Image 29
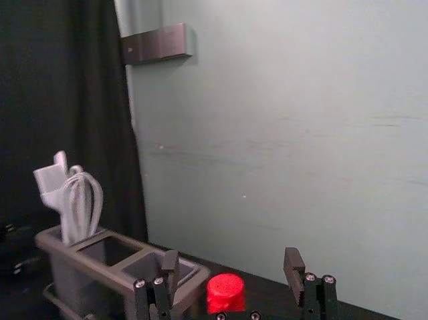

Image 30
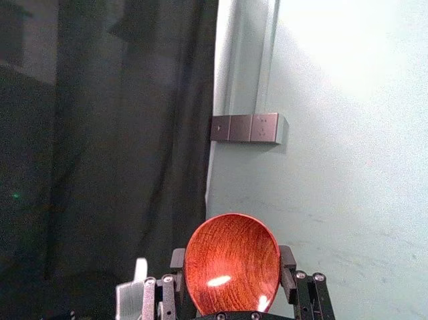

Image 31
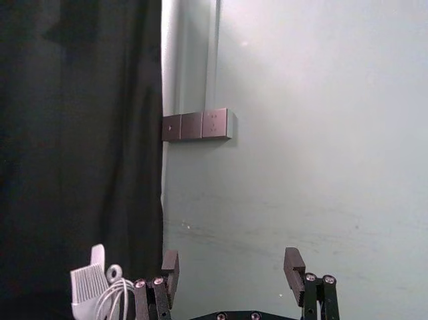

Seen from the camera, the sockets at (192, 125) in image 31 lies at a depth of 838 mm.
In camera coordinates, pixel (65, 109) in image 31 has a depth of 742 mm.
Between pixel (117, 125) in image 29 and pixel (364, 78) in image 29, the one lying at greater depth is pixel (117, 125) in image 29.
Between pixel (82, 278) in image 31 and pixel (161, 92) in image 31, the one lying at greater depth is pixel (161, 92) in image 31.
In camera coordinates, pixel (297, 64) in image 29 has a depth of 661 mm.
